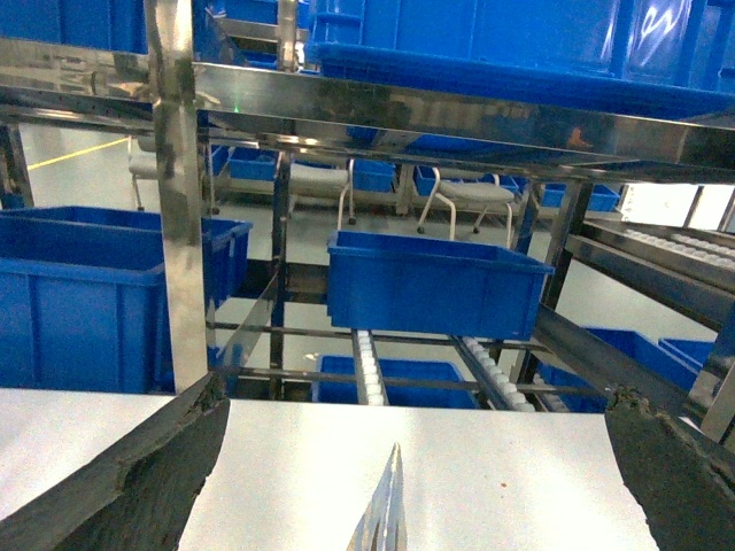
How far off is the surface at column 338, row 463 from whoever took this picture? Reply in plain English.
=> The surface at column 338, row 463 sits about 46.1 cm away.
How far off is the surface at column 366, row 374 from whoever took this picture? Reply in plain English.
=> The surface at column 366, row 374 sits about 75.6 cm away.
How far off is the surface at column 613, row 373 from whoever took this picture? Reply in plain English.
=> The surface at column 613, row 373 sits about 83.7 cm away.
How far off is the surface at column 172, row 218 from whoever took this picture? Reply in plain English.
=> The surface at column 172, row 218 sits about 44.1 cm away.
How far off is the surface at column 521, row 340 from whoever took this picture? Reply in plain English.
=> The surface at column 521, row 340 sits about 100.5 cm away.
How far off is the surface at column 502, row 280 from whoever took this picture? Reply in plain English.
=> The surface at column 502, row 280 sits about 95.9 cm away.
